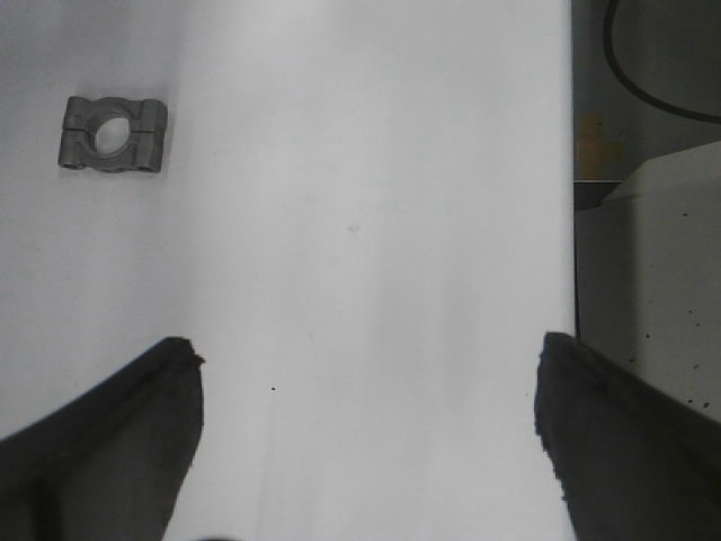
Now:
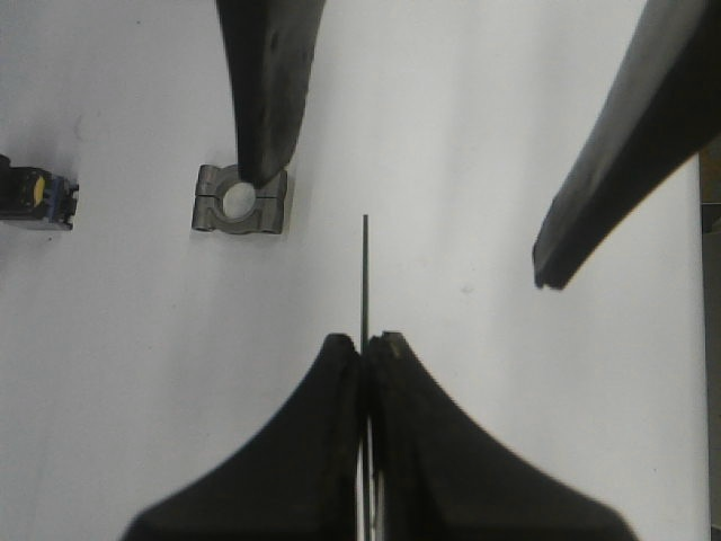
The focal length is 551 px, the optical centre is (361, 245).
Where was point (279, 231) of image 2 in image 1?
[157, 170]
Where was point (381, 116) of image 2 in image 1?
[268, 53]
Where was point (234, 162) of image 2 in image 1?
[108, 95]
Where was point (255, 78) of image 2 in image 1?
moved
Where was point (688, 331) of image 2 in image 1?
[557, 265]
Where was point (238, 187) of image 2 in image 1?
[112, 123]
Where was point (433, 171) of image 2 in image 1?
[320, 111]
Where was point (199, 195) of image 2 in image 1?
[67, 129]
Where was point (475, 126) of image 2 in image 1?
[364, 66]
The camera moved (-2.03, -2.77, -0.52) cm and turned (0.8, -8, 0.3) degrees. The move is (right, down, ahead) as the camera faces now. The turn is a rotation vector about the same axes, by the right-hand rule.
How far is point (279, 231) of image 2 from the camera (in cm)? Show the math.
Same point in image 1: (157, 170)
Lens distortion: small
With the camera's turn undone = (157, 170) rotated by (-0.8, 8, -0.3) degrees = (241, 182)
Parallax in y = 182 - 231 = -49 px
Pixels from centre = 182 - 245 = -63 px
Depth = (focal length * move down - pixels from centre * move ahead) / parallax = (551 * (-2.77) - (-63) * (-0.52)) / (-49) = (-1526.27 - 32.76) / (-49) = -1559.03 / (-49) = 31.8 cm
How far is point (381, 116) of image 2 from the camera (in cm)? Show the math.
Same point in image 1: (268, 53)
Lens distortion: small
With the camera's turn undone = (268, 53) rotated by (-0.8, 8, -0.3) degrees = (345, 64)
Parallax in y = 64 - 116 = -52 px
Pixels from centre = 64 - 245 = -181 px
Depth = (focal length * move down - pixels from centre * move ahead) / parallax = (551 * (-2.77) - (-181) * (-0.52)) / (-52) = (-1526.27 - 94.12) / (-52) = -1620.39 / (-52) = 31.2 cm
